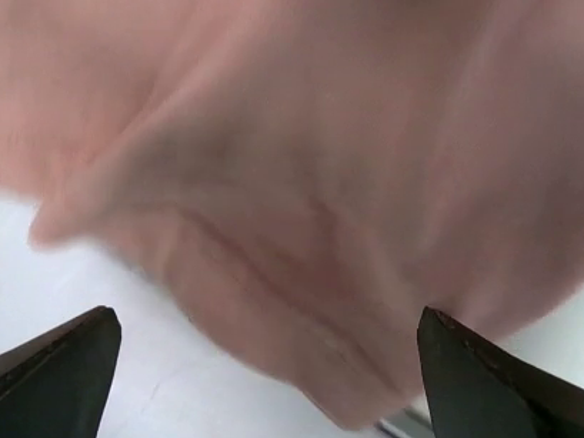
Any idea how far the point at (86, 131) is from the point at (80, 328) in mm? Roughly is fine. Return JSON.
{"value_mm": 73}
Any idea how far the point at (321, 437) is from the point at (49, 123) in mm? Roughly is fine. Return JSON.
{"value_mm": 167}
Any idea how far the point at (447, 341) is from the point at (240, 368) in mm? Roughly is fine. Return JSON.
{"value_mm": 123}
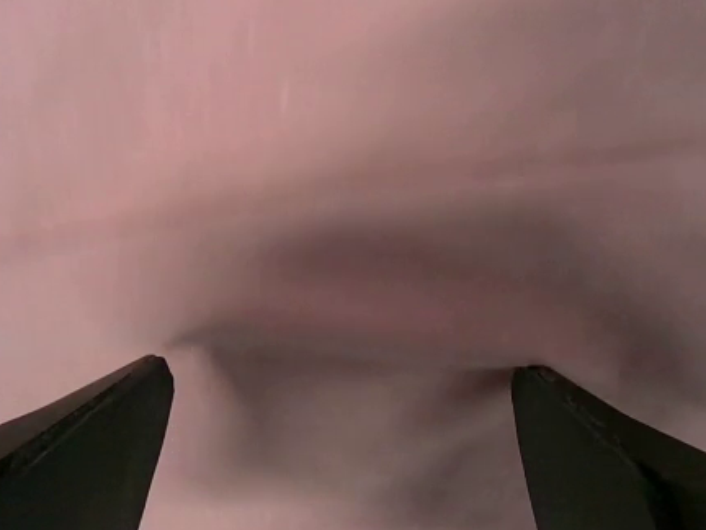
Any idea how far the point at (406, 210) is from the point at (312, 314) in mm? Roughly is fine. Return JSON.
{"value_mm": 36}
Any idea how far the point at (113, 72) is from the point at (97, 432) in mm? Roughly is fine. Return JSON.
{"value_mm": 84}
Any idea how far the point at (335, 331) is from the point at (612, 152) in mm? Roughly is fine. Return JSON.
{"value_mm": 75}
